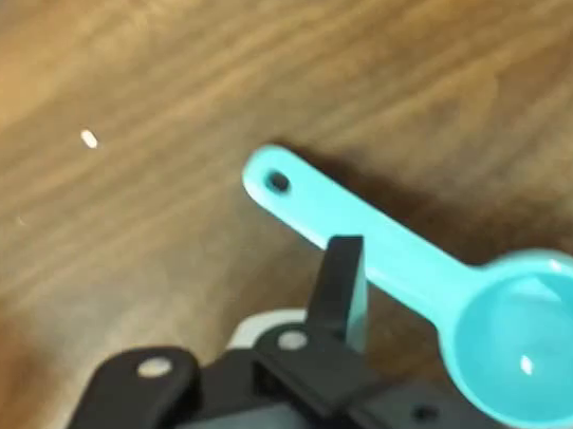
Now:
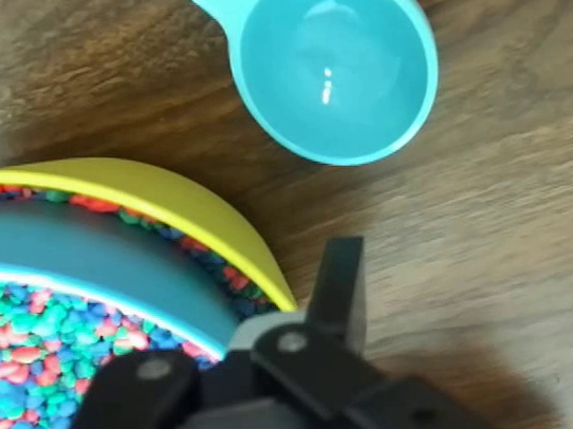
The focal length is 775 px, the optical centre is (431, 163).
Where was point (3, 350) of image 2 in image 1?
out of view
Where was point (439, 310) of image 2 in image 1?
out of view
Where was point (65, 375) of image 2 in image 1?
out of view
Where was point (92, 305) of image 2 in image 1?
out of view
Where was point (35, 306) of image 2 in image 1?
out of view
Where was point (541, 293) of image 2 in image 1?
out of view
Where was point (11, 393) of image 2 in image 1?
out of view
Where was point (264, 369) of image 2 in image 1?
on the gripper
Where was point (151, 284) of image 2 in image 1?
out of view
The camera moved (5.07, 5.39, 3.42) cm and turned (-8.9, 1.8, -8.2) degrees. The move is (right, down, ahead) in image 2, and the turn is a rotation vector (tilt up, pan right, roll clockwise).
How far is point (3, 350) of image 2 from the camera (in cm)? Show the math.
Match in image 1: out of view, so can't triangulate
Estimated depth ≈ 26.7 cm
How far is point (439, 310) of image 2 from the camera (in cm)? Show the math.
Match in image 1: out of view, so can't triangulate
Estimated depth ≈ 31.9 cm
